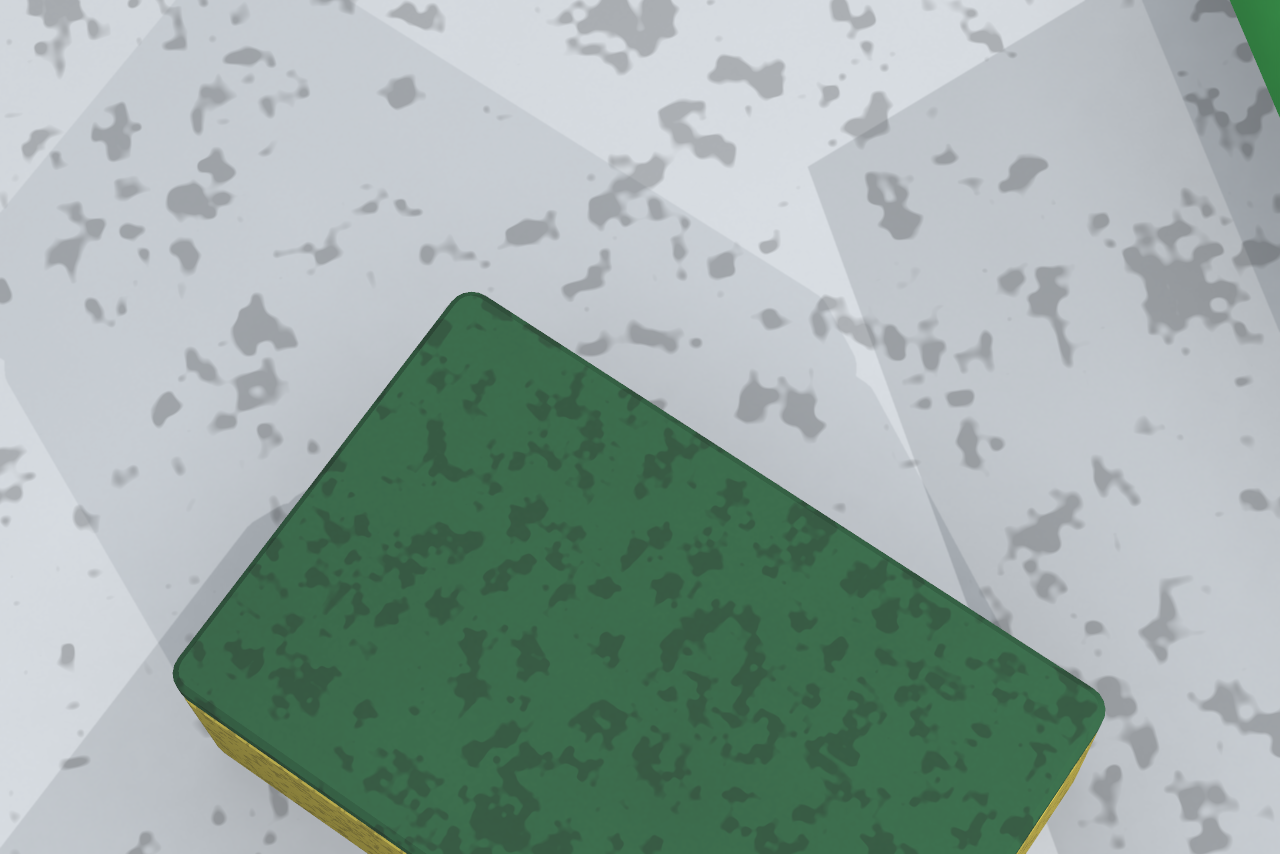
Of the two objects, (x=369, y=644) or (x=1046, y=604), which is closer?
(x=369, y=644)

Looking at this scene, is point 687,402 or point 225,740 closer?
point 225,740

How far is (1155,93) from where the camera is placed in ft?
1.580

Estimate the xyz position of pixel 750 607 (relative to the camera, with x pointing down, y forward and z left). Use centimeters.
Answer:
(2.5, 41.5, -1.5)

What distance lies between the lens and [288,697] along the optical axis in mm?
413

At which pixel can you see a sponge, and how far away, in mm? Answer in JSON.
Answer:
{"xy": [610, 641], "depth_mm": 414}

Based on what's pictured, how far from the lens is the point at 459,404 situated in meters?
0.426

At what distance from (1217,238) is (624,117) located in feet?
0.315

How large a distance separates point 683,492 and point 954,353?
0.219 ft

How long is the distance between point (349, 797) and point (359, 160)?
0.119m

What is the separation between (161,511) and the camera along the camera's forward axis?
0.463 meters

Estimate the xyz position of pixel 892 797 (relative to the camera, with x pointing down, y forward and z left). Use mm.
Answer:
(50, 406, -34)

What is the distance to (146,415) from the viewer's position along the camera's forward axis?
1.536 ft

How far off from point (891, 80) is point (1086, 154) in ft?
0.110

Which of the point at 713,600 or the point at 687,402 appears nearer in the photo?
the point at 713,600

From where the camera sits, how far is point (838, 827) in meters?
0.405

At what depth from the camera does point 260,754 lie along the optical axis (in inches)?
16.49

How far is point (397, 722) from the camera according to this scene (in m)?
0.411
